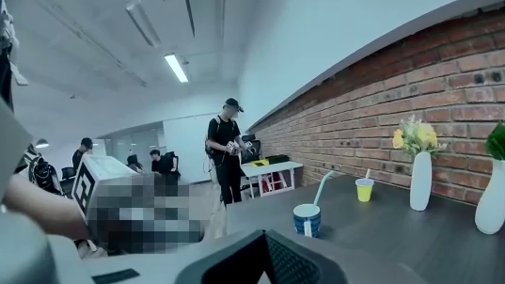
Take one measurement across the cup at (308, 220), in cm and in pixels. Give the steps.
Physical size ≈ 6.9 cm
Edge pixels: (294, 220), (320, 220)
Size in the image = 320 − 294 = 26 px
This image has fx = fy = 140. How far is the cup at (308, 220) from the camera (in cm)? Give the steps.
Depth = focal length × physical size / size in the image = 140 × 6.9 / 26 = 37.2 cm
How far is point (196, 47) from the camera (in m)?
2.313
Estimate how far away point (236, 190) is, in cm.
208.8
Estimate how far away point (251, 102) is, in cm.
277.2
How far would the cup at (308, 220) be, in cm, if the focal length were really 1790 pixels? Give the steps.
Depth = focal length × physical size / size in the image = 1790 × 6.9 / 26 = 475.0 cm
